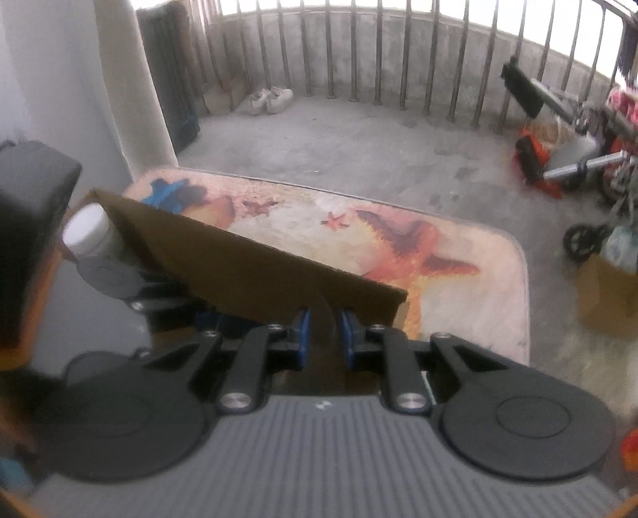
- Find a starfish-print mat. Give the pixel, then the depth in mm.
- (x=399, y=247), 321 mm
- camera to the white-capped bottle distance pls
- 207 mm
